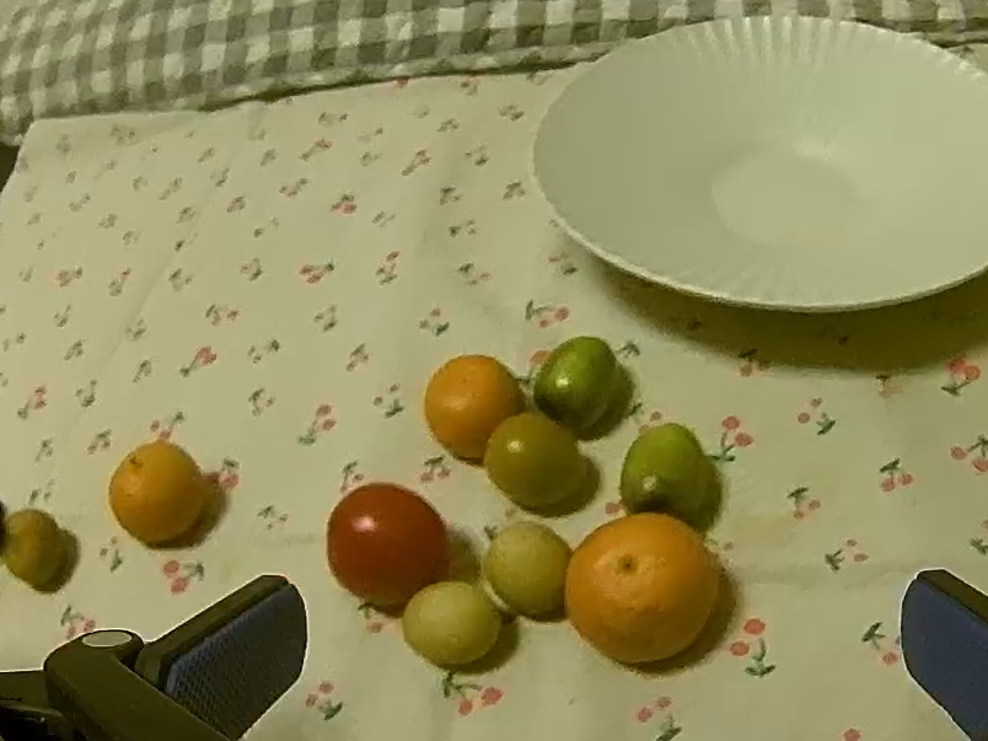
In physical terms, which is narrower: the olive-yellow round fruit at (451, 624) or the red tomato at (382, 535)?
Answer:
olive-yellow round fruit
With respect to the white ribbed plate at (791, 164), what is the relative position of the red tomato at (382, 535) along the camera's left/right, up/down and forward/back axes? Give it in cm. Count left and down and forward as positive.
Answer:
[+14.8, +13.9, -14.3]
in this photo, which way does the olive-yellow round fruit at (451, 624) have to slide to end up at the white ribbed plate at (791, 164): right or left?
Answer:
right
